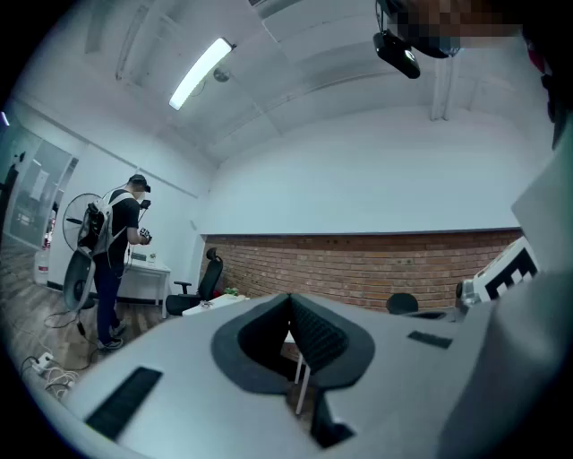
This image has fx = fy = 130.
Please report the distance between the lens and the spot at (306, 290). Roughly is fine.
1.2 m

How far away does the spot at (261, 175) sit from the point where this was shot? Roughly is fine.
1.8 m

Is the spot at (200, 213) more in the foreground than the spot at (350, 290)? Write 1 for yes and 0 for no.
0

How far does the camera sit from the spot at (391, 165)? Roughly is fine.
1.0 m

What's the 3D distance the spot at (261, 175) to the spot at (350, 290)? Roughly is fine.
1.8 m

is the spot at (362, 229) closer than 2 m to the camera
Write 1 for yes and 0 for no.
1

